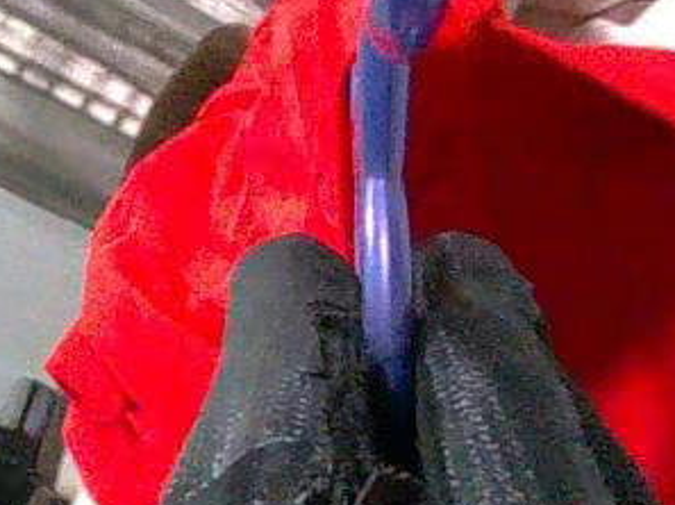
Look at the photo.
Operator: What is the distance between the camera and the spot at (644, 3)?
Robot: 26.8 cm
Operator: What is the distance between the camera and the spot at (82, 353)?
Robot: 17.6 cm
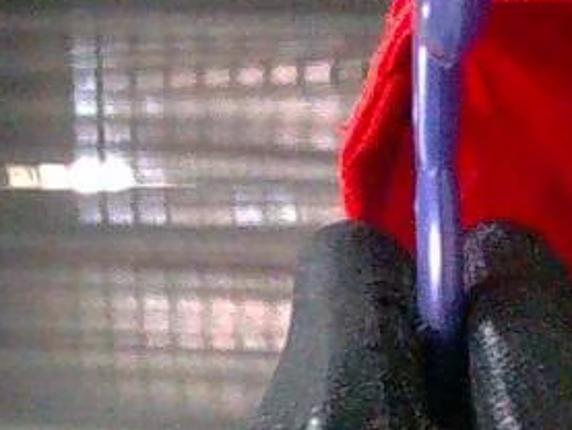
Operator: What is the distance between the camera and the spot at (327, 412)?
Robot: 6.4 cm
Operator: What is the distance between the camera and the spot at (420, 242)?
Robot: 7.5 cm
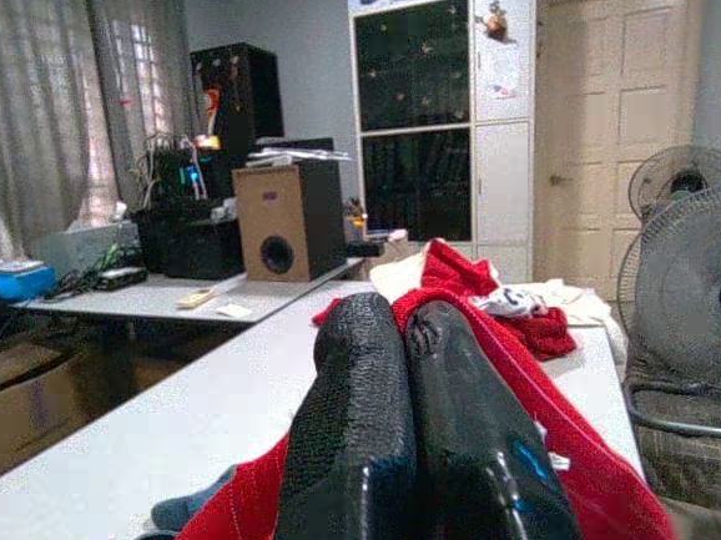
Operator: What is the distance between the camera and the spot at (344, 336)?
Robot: 7.9 cm
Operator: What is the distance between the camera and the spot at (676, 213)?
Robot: 118.5 cm
